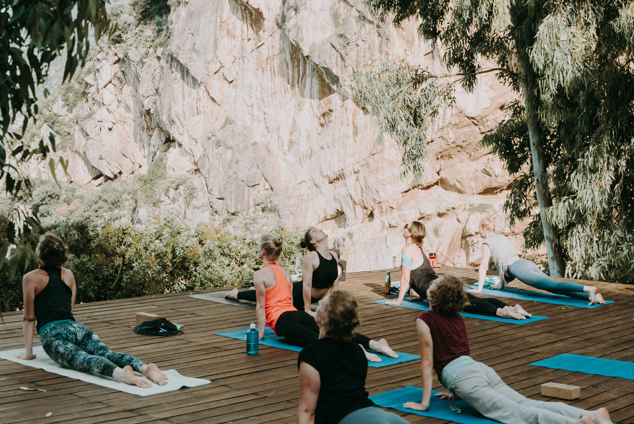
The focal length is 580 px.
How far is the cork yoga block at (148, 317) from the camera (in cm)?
578.5
